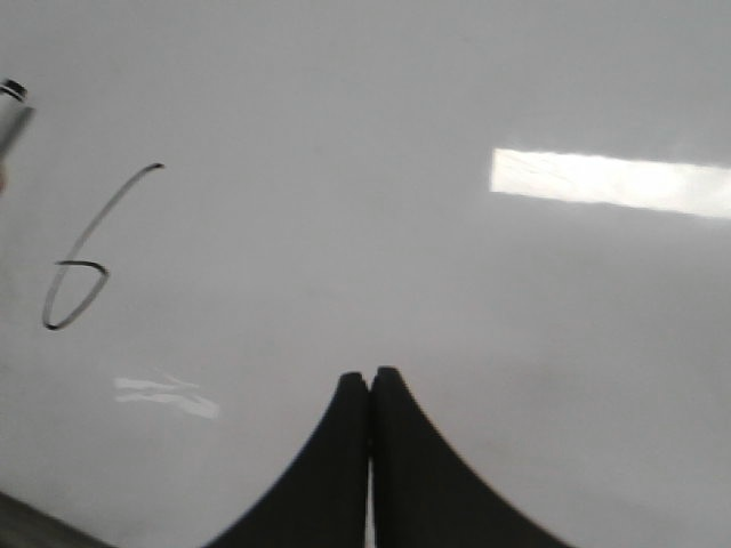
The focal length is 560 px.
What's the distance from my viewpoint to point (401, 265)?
0.255 m, roughly.
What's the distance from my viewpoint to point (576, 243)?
0.232 m, roughly.
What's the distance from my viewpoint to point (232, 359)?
0.267 m, roughly.
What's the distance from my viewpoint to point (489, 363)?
0.227 m, roughly.
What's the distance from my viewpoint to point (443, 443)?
0.085 m, roughly.
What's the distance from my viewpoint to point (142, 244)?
0.310 m, roughly.
